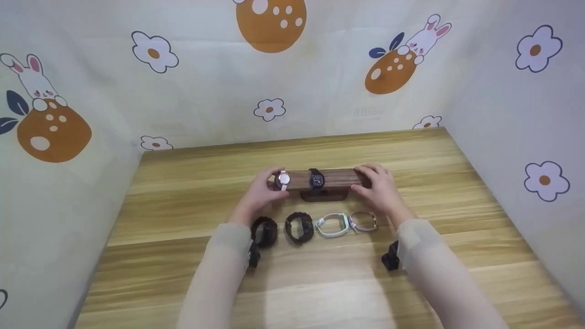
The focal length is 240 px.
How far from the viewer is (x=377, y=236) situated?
0.58m

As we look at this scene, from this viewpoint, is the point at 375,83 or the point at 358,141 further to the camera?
the point at 358,141

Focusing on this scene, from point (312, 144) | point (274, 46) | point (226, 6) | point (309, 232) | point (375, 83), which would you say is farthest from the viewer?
point (312, 144)

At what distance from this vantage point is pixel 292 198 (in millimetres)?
646

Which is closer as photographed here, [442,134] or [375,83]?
[375,83]

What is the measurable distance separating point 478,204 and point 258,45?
0.66m

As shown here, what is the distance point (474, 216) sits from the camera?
59.5cm

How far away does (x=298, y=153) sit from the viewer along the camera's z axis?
2.422 ft

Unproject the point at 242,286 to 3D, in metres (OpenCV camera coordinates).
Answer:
(-0.116, 0.266, 0.516)

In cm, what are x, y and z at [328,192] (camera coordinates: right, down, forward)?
(8.7, 8.0, 64.2)

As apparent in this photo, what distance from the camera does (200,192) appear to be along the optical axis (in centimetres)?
64.5

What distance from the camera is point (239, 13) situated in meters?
0.44

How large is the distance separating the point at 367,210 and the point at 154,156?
660mm

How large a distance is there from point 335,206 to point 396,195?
6.73 inches

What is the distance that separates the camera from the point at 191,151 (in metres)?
0.76

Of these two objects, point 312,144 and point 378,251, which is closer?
point 378,251

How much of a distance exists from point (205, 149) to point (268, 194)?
1.113 feet

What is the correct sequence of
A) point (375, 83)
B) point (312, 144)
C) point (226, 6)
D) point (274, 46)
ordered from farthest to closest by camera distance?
point (312, 144), point (375, 83), point (274, 46), point (226, 6)

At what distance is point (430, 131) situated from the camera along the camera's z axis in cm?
78.8

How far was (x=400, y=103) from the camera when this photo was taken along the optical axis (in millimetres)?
713

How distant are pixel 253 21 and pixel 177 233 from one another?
0.50 metres

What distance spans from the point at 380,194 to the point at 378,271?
0.563ft

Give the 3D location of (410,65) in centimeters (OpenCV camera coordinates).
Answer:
(28.5, -24.3, 59.6)
